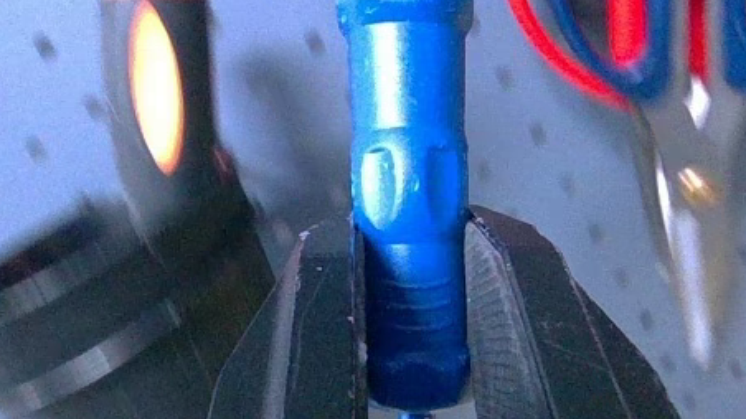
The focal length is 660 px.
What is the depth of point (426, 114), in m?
0.09
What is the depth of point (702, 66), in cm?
18.9
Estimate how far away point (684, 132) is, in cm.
20.1
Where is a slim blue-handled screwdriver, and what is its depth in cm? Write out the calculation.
Position in the image: (405, 2)
Edges: (354, 194), (466, 194)
Span in pixels = 466 - 354 = 112 px
True span ~ 1.6 cm
Distance = focal length * true span / span in pixels = 660 * 1.6 / 112 = 9.4 cm
